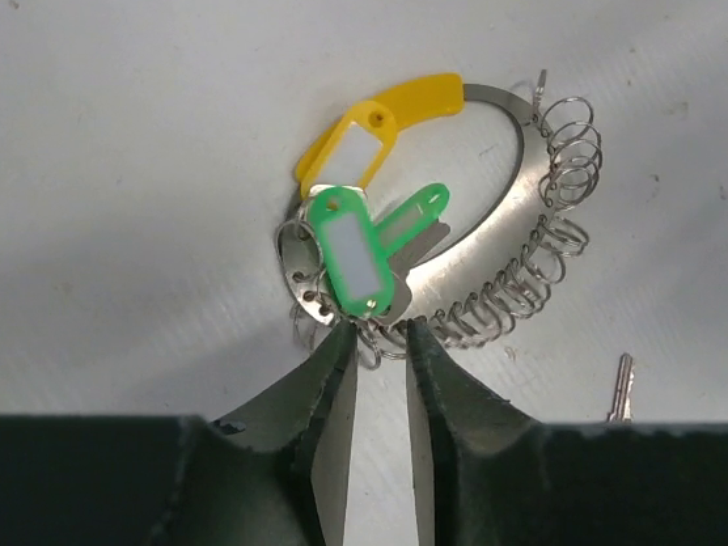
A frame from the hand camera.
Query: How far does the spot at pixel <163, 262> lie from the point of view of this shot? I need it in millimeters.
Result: About 187 mm.
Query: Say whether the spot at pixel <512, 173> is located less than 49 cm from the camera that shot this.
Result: yes
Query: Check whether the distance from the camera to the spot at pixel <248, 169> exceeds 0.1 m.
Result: yes
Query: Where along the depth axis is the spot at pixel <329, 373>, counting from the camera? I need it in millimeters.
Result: The depth is 102 mm.
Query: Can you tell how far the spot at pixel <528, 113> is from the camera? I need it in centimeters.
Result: 22.5 cm or so.
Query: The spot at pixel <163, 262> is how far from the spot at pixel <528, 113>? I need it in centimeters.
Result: ~16.5 cm
